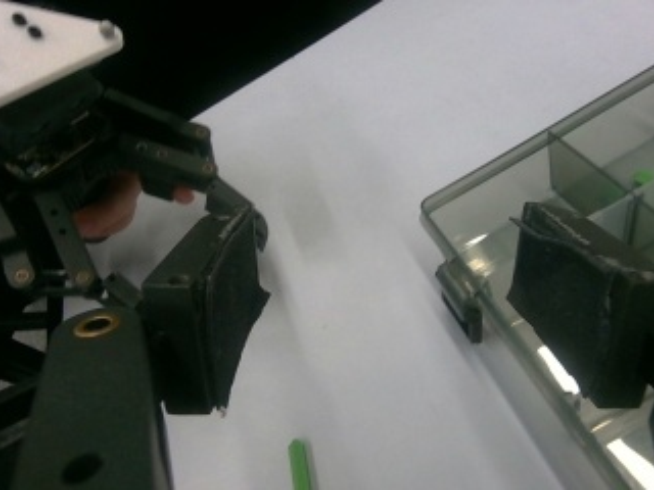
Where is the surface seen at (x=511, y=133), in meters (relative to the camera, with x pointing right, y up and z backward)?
(0.106, 0.064, -0.248)

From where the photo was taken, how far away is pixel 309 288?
0.808 ft

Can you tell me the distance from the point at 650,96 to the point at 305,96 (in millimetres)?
248

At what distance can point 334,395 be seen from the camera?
0.202 metres

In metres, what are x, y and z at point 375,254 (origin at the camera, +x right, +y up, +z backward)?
(0.026, -0.005, -0.240)

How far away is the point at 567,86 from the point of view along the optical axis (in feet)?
0.822

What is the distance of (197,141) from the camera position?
0.229 meters

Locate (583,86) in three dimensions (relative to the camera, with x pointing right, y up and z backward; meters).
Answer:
(0.148, 0.091, -0.245)

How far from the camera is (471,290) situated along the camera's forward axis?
0.163 m

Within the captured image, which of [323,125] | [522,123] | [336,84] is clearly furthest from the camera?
[336,84]

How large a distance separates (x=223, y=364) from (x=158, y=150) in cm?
17.0

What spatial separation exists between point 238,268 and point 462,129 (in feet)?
0.717

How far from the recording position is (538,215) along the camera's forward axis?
0.302 feet

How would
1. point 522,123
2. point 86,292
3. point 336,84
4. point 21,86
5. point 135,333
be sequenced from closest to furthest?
point 135,333
point 21,86
point 86,292
point 522,123
point 336,84

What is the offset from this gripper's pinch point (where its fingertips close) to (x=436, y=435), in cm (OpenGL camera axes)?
(2.7, -6.9, -6.0)

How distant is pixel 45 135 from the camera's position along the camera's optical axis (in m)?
0.205

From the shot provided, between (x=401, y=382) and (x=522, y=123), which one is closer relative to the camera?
(x=401, y=382)

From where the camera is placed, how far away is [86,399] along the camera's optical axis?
0.191 ft

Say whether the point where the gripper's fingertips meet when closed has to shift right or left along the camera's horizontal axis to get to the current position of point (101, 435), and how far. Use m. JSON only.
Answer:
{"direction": "left", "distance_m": 0.042}

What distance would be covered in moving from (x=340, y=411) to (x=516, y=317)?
0.282 feet

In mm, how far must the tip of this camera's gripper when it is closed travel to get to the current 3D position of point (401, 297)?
109

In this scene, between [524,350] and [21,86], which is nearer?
[524,350]

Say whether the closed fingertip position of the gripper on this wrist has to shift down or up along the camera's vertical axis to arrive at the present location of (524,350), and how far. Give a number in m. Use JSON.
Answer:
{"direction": "down", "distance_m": 0.027}

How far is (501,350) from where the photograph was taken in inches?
7.09

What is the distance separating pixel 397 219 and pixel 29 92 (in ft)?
0.587

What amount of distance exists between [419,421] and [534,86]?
0.208 m

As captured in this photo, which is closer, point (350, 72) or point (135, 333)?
point (135, 333)
